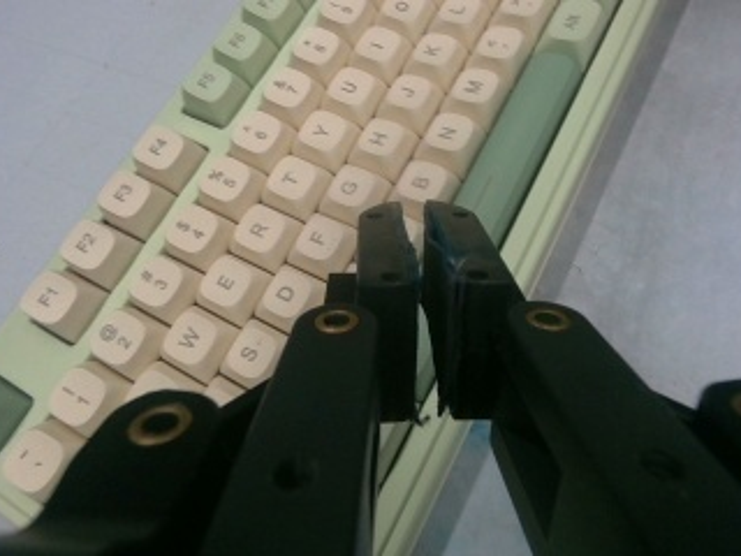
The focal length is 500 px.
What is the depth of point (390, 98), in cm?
16.2
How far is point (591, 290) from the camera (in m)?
0.157
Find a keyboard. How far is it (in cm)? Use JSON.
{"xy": [350, 105], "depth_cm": 16.4}
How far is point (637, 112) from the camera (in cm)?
17.7
